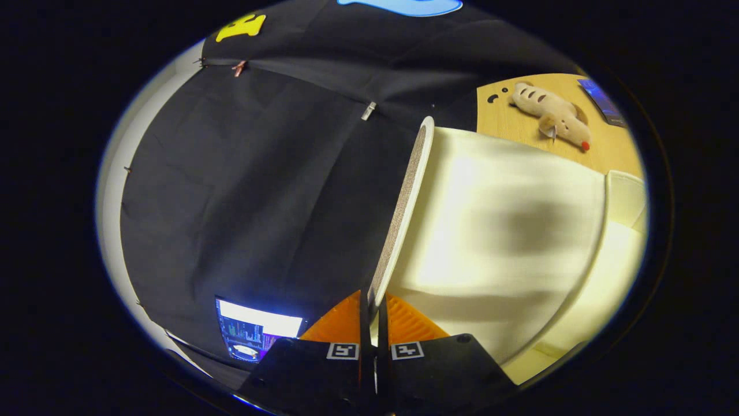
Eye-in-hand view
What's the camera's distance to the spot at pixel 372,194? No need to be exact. 745 mm.
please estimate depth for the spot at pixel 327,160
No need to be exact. 678 mm.
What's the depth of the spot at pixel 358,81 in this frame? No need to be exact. 606 mm.
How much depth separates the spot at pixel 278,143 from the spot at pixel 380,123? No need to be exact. 134 mm.
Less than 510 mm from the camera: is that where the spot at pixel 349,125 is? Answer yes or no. No.
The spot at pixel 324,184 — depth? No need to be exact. 681 mm.
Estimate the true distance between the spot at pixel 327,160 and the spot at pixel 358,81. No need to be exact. 432 mm.
